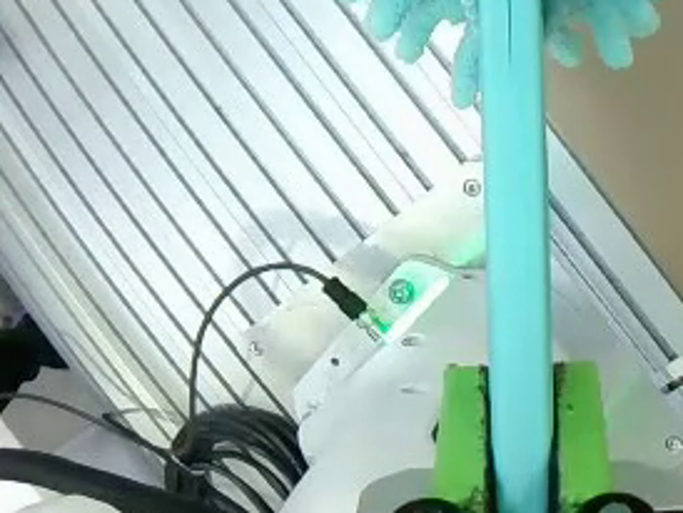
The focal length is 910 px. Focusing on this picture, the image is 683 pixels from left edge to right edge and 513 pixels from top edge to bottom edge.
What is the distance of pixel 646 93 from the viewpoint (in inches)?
14.27

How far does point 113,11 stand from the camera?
1.991 ft

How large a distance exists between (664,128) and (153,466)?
0.501 m

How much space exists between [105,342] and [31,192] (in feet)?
0.435

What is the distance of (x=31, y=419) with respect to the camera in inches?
28.54

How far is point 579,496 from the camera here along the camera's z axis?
0.364 feet

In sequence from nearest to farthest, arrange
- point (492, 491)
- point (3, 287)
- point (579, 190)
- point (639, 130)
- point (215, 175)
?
point (492, 491) < point (639, 130) < point (579, 190) < point (215, 175) < point (3, 287)

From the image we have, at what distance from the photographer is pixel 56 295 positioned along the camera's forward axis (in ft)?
2.381

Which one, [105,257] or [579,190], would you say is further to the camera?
[105,257]

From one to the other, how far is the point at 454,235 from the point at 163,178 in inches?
8.52

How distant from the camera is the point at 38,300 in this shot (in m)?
0.738

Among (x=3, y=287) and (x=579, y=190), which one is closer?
(x=579, y=190)

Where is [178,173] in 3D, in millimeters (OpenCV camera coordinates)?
(-116, -57, 633)

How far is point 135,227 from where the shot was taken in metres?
0.664

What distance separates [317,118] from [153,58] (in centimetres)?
12.5

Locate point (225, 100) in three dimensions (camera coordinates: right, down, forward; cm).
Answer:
(-7.8, -10.2, 59.8)

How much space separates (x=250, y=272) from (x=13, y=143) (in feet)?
0.753

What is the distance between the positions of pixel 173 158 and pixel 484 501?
536mm

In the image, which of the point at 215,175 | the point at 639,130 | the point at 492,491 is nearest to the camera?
the point at 492,491

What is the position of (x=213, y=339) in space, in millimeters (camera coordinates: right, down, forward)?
(-95, 62, 664)

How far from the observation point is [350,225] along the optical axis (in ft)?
1.979

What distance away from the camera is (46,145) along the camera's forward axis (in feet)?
2.221

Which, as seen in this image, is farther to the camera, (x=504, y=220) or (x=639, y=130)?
(x=639, y=130)
